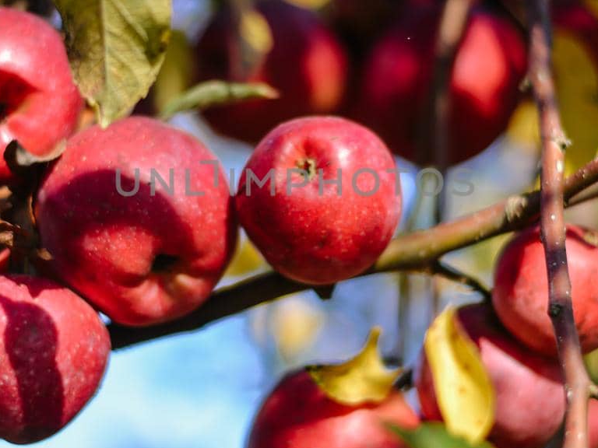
Q1. Width across the ripe red apple at <136, 219>, please. Answer in cm.
A1. 7.2

